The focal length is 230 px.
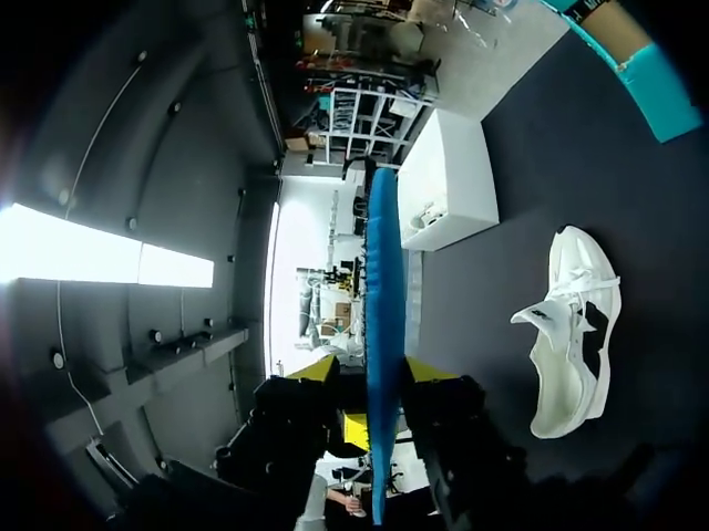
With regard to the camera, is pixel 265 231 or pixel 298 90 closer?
pixel 298 90

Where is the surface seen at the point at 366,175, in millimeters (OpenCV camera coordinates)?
(-76, -1494, 3360)

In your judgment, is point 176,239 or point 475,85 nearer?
point 475,85

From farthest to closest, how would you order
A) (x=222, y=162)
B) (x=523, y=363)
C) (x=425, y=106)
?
(x=222, y=162) > (x=425, y=106) > (x=523, y=363)

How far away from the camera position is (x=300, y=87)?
245.1cm

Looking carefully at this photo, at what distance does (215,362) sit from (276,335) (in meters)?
1.495

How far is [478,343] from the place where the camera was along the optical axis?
518 millimetres

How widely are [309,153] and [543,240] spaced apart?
5.399m

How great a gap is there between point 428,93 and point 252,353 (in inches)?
227.90

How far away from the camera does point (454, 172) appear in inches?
17.53

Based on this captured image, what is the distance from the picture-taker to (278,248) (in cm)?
467.9

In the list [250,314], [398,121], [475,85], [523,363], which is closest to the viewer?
[523,363]

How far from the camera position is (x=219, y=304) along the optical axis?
3.881 metres

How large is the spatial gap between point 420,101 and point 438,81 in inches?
17.20

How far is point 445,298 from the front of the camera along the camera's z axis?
715mm

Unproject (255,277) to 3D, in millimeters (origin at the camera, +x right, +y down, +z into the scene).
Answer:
(-2476, 101, 4549)

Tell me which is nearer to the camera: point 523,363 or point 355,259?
point 523,363

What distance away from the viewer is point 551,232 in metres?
0.312

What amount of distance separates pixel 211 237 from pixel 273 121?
98.68 inches

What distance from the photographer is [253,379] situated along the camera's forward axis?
173.61 inches

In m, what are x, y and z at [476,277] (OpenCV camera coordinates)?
(0.269, 0.012, 0.549)

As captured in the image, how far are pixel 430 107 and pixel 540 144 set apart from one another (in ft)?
10.531

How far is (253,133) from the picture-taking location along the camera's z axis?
334.0cm
